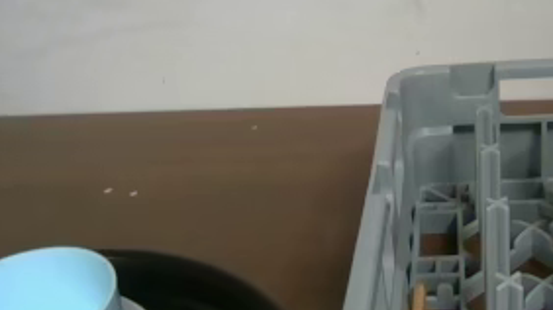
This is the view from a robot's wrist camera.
camera-nearest of pixel (69, 185) and pixel (530, 291) ... pixel (530, 291)
lens-to-pixel (151, 206) distance ... 52.5 centimeters
pixel (183, 14) camera distance ... 64.7 centimeters
pixel (122, 263) camera range ... 41.9 centimeters
pixel (544, 50) camera depth ... 56.2 centimeters
distance camera to pixel (34, 0) ... 68.5 centimeters
